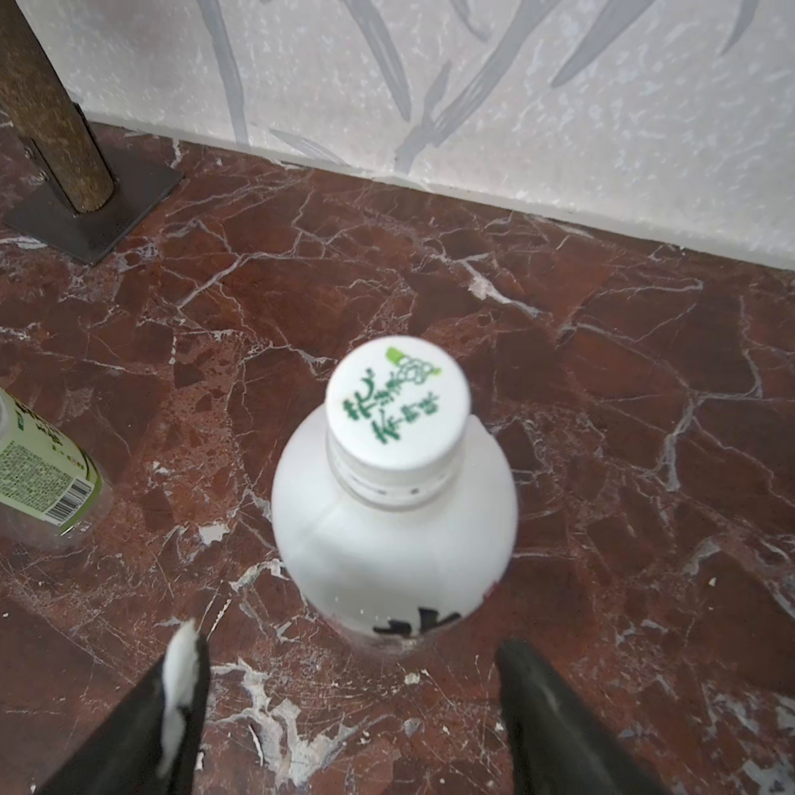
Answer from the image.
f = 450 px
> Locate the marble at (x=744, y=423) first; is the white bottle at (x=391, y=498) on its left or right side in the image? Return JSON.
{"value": "left"}
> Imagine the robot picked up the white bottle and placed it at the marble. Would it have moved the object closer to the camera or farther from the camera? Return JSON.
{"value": "farther"}
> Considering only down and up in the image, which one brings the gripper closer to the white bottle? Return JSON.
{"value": "up"}
